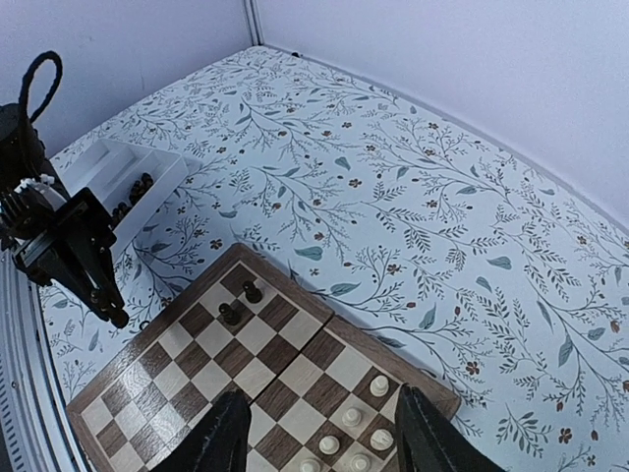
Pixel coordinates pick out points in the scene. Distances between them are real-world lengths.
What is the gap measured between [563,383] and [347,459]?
0.229 metres

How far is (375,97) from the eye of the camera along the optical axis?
23.14 inches

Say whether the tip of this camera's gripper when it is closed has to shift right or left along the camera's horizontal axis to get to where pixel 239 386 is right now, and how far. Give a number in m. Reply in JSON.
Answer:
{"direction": "left", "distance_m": 0.070}

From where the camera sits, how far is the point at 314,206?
43.0 centimetres

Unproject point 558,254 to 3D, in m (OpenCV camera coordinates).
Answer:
(0.304, 0.026, 0.345)

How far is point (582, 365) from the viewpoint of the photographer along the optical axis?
0.259 metres

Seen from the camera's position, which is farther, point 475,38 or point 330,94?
point 330,94

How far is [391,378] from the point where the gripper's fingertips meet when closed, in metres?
0.197

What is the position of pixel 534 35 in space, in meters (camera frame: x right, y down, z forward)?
(0.306, -0.277, 0.344)

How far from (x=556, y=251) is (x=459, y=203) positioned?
146mm

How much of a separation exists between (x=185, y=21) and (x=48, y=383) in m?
0.863

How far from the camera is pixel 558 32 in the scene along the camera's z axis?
31.2 centimetres

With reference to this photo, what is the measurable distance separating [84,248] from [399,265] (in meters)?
0.316

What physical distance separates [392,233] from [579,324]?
251 millimetres

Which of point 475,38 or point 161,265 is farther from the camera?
point 475,38

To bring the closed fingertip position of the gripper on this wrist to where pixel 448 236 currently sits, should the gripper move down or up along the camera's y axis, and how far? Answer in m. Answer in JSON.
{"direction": "up", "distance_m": 0.049}

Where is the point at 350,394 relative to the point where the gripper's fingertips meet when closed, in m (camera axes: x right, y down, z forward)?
(0.028, 0.084, 0.167)

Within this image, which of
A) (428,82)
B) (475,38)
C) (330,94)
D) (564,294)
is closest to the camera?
(564,294)

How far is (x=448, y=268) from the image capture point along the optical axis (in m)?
0.353

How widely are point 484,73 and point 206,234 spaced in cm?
48.6

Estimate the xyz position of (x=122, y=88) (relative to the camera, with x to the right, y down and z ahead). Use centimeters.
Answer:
(-50.6, -37.9, 71.9)

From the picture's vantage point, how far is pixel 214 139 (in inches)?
21.91

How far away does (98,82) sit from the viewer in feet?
2.176

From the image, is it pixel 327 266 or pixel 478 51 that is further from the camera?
pixel 478 51

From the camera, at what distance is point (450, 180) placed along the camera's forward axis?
43.7 centimetres

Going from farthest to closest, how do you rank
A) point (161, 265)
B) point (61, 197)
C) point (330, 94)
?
point (330, 94) > point (161, 265) > point (61, 197)

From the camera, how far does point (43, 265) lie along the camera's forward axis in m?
0.218
